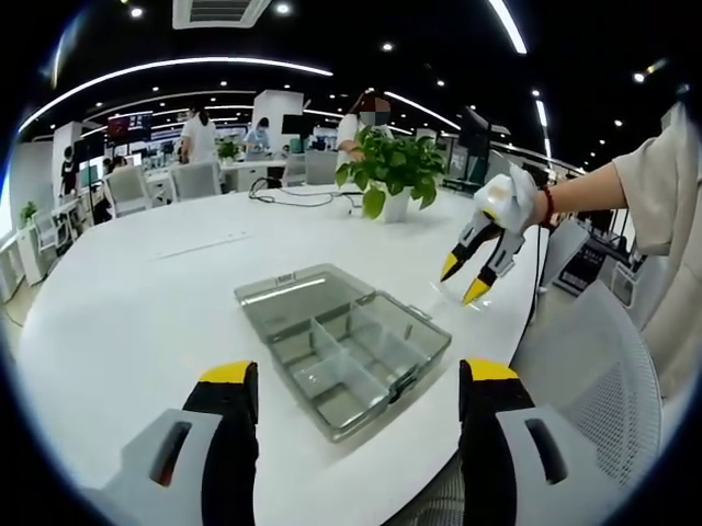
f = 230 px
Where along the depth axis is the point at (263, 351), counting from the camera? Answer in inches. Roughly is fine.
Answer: Approx. 9 in.
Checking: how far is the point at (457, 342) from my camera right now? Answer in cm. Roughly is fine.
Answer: Approx. 28 cm.
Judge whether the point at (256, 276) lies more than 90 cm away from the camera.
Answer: No.
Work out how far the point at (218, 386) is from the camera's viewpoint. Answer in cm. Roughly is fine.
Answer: Approx. 8 cm.
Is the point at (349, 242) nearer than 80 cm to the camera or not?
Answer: Yes.
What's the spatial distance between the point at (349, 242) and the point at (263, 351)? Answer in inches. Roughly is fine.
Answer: Approx. 14 in.
